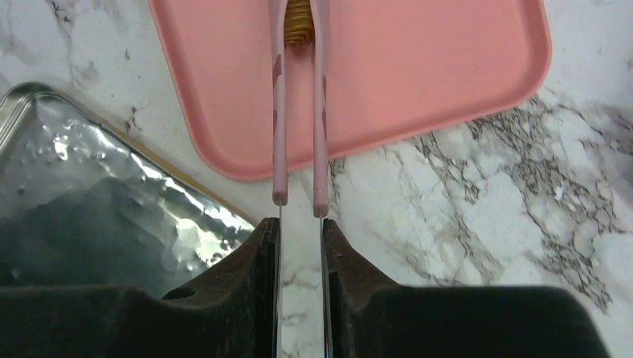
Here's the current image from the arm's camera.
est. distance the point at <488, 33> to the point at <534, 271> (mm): 158
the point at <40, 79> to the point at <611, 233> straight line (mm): 380
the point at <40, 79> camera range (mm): 211
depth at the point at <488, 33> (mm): 214
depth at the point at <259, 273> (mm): 88
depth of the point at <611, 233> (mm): 231
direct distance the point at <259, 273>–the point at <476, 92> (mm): 189
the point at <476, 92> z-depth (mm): 217
